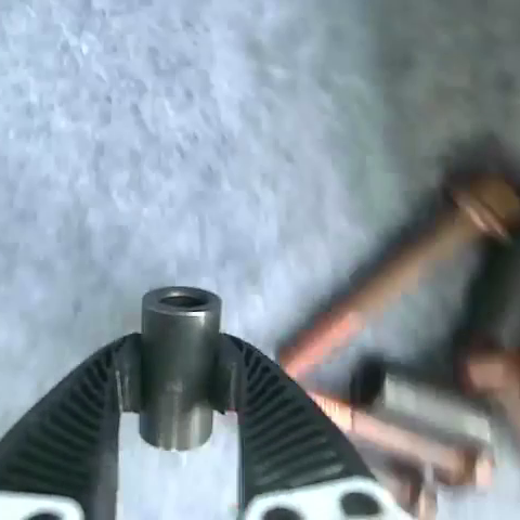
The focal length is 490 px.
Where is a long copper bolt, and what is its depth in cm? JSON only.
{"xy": [489, 208], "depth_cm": 13.2}
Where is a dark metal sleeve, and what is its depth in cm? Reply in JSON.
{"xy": [180, 324], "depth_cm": 10.8}
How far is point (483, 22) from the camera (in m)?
0.131
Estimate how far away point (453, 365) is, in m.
0.157
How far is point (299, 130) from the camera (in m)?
0.135
